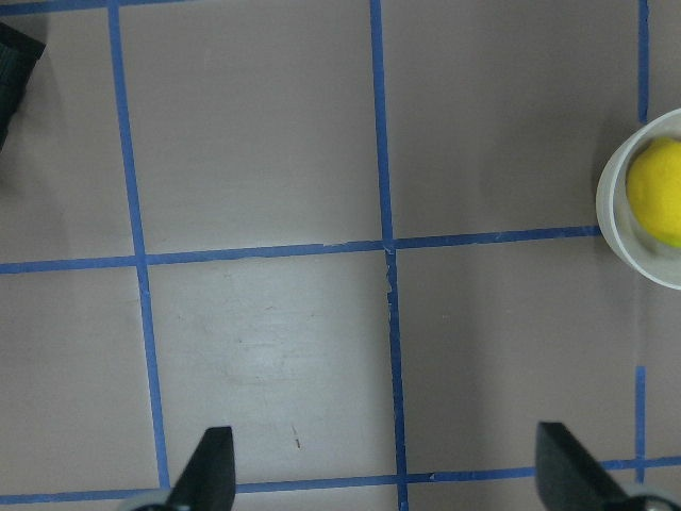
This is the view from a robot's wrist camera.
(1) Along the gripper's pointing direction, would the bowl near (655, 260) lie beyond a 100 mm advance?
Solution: yes
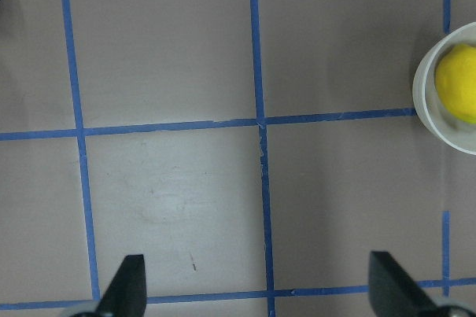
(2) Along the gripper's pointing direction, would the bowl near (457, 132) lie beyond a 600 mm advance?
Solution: no
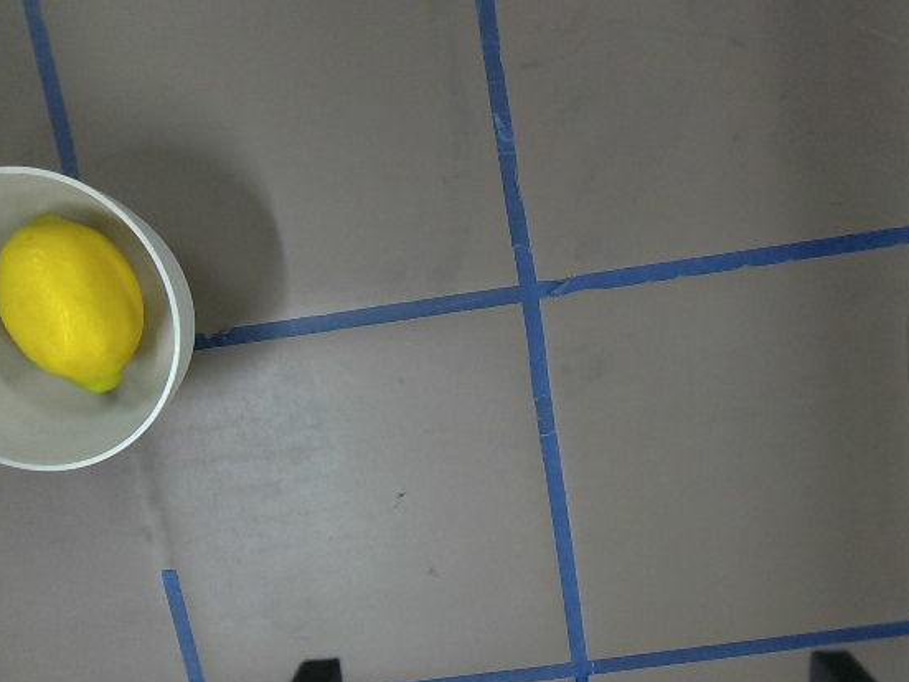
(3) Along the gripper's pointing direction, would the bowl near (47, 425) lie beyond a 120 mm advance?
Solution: yes
